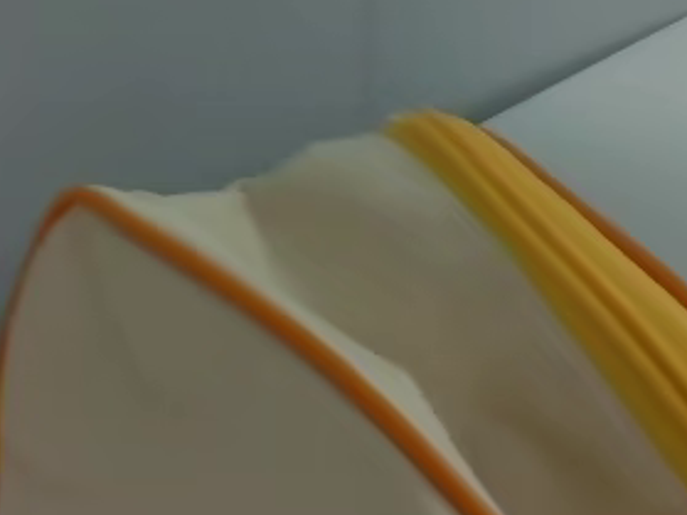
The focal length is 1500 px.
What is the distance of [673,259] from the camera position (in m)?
0.58

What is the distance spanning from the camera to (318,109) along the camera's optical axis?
597 millimetres

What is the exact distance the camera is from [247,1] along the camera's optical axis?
1.772ft

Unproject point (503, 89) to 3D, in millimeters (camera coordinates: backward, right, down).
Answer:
(-729, 76, -80)

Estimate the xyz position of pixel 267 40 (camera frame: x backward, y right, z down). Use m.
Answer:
(-0.557, -0.028, -0.081)

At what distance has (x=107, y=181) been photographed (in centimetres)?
49.9

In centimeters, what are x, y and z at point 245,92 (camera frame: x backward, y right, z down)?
(-55.3, -3.6, -6.1)

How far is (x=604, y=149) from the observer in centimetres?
68.5

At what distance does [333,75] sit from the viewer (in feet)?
1.97

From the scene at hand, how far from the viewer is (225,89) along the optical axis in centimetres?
54.2

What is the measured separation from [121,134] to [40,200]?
4.1 centimetres

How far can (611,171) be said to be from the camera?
0.66 meters

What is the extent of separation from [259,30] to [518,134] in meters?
0.18

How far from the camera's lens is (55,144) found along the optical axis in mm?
474
